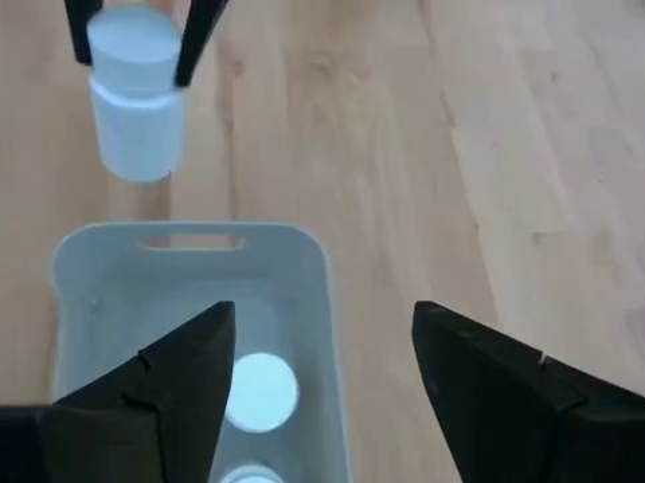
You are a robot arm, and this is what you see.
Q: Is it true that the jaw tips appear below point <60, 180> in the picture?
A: yes
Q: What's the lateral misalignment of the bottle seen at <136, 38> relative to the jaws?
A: 66 millimetres left
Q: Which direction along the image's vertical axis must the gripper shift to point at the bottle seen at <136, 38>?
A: up
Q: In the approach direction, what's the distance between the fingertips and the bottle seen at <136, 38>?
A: around 86 millimetres
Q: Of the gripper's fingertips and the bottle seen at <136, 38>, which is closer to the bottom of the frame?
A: the gripper's fingertips
